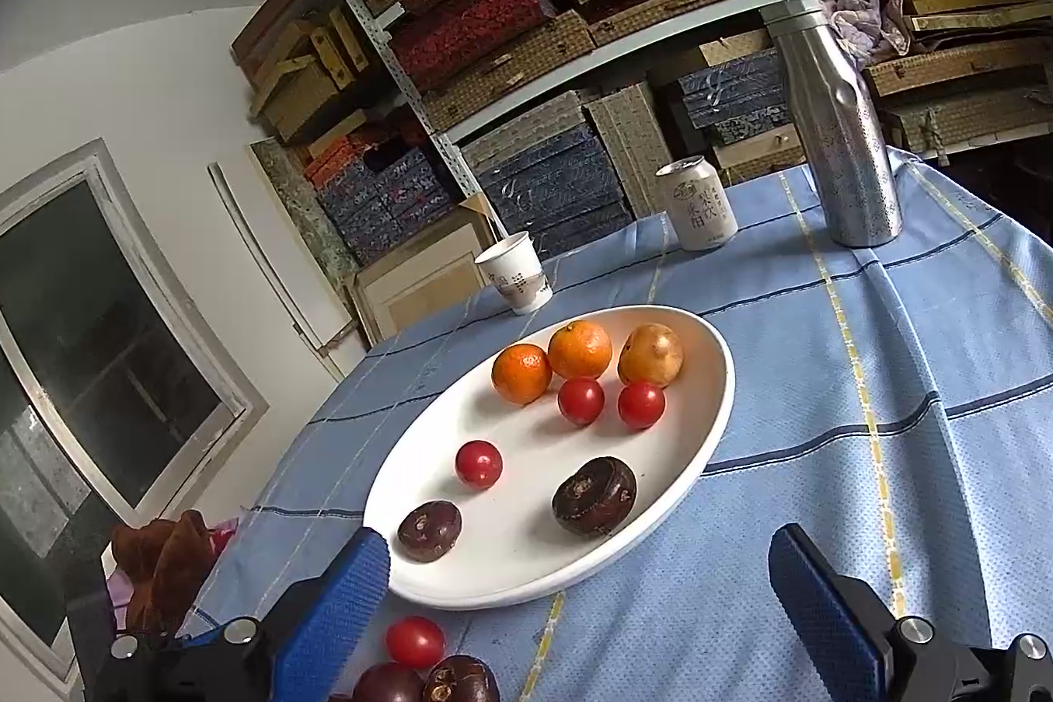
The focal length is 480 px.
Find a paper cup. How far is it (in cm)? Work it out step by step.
Pixel: (517, 273)
Edges: (494, 286), (540, 263)
Apparent span = sqrt((540 - 494)**2 + (286 - 263)**2) = 51 px
Physical span ~ 6.0 cm
Depth = focal length * physical span / apparent span = 480 * 6.0 / 51 = 56.5 cm
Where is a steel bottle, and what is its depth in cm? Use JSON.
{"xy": [839, 123], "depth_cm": 28.1}
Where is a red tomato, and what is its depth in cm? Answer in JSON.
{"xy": [416, 642], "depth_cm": 20.6}
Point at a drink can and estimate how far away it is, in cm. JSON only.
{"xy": [697, 205], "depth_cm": 43.0}
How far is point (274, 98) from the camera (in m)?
1.239
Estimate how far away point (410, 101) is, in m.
1.186
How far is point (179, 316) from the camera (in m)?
1.100
